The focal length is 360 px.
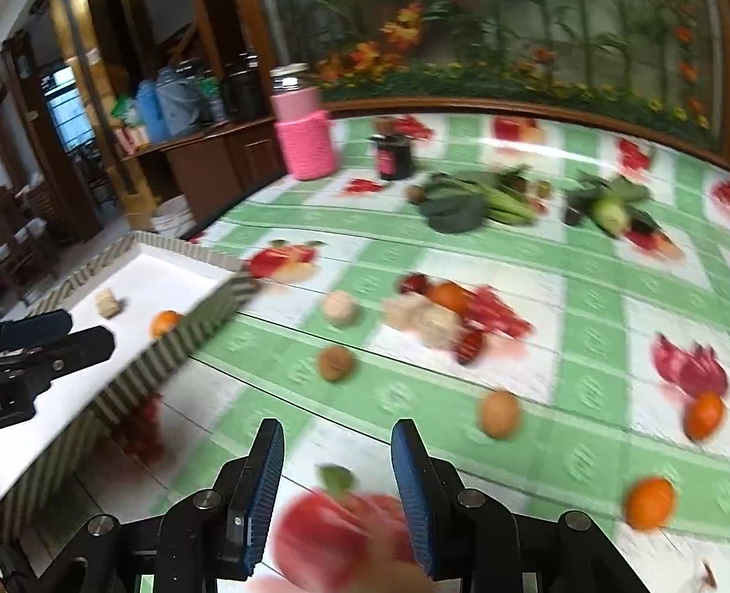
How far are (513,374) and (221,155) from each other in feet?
5.036

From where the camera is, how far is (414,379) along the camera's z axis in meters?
0.233

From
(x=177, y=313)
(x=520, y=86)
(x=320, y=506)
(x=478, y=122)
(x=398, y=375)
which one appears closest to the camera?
(x=320, y=506)

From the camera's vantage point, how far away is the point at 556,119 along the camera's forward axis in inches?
38.05

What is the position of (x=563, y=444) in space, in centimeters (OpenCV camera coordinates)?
(12.0, 8.3, 17.9)

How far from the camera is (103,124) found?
5.263ft

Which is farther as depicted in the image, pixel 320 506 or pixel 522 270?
pixel 522 270

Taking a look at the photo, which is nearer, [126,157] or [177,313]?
[177,313]

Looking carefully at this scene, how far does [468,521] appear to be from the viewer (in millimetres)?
67

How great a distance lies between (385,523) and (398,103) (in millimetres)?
1292

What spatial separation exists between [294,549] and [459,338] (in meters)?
0.165

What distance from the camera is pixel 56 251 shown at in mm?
2828

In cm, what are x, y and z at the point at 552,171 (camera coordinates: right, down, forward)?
(29.0, -19.8, 48.3)

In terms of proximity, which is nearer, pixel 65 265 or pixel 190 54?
pixel 190 54

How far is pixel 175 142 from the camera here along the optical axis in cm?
141.8

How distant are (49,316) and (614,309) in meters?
0.427

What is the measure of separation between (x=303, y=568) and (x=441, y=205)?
364mm

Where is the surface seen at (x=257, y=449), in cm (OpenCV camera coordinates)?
(-3.0, 4.3, 9.4)

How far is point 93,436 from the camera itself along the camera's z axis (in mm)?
196

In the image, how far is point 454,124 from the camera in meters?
0.554

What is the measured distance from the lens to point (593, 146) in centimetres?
44.9

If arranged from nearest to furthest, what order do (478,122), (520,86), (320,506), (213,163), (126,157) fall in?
1. (320,506)
2. (478,122)
3. (520,86)
4. (213,163)
5. (126,157)

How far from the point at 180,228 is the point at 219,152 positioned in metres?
0.621
